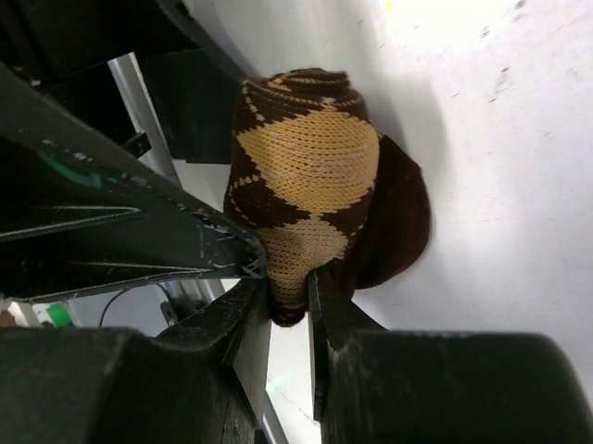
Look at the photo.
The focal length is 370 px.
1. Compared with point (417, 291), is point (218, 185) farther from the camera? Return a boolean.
True
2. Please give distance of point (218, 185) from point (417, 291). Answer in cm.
12.7 cm.
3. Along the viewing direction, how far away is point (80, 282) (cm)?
11.1 cm.
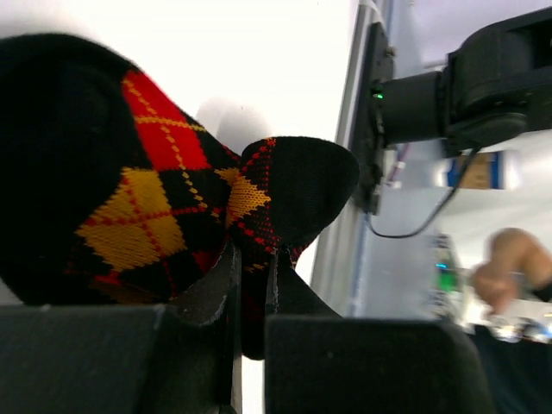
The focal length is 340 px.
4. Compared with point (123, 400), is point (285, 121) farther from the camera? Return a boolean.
True
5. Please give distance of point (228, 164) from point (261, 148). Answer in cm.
2.6 cm.
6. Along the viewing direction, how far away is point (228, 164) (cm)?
15.5 cm.
